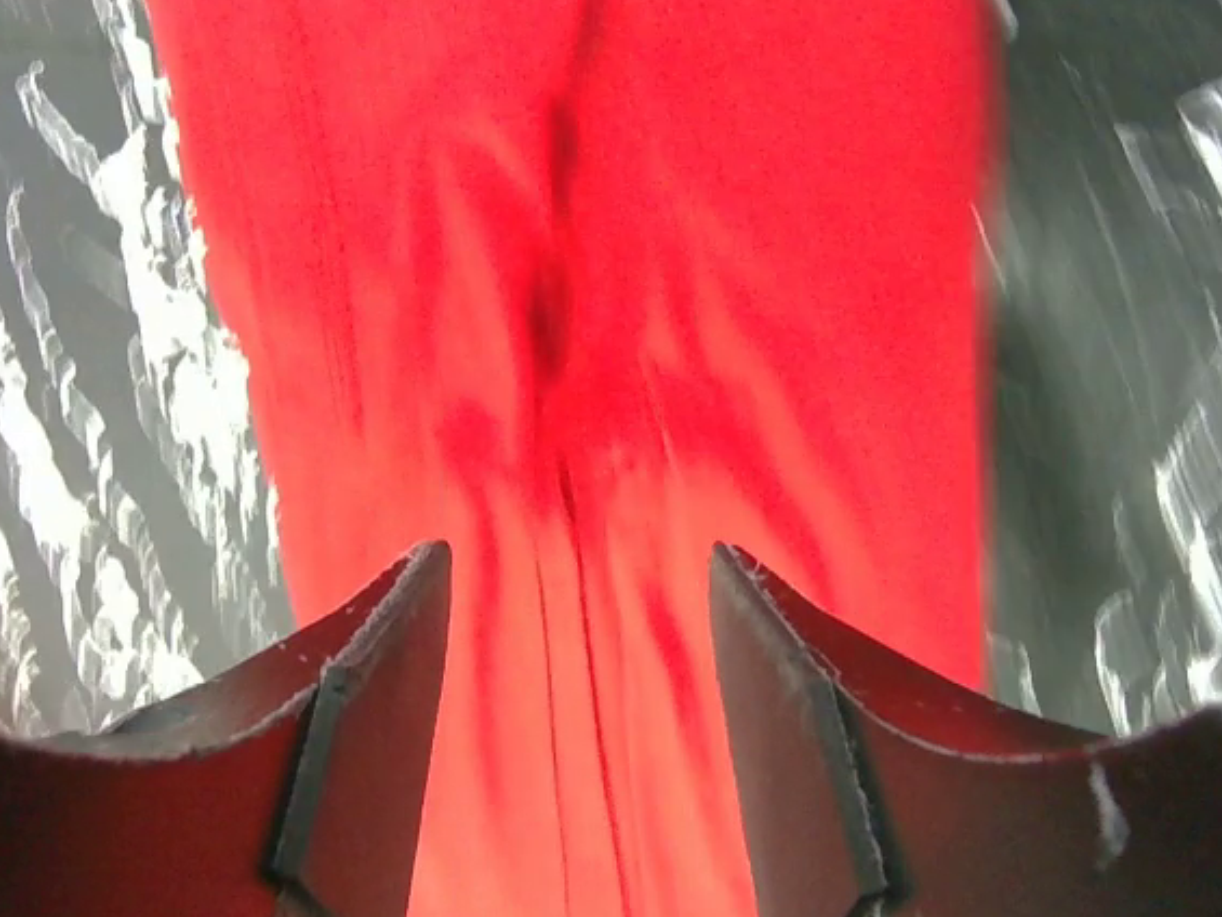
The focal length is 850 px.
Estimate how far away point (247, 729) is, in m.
0.07
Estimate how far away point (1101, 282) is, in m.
0.21
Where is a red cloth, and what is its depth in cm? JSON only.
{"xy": [589, 223], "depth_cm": 24.7}
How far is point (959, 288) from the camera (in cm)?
22.3
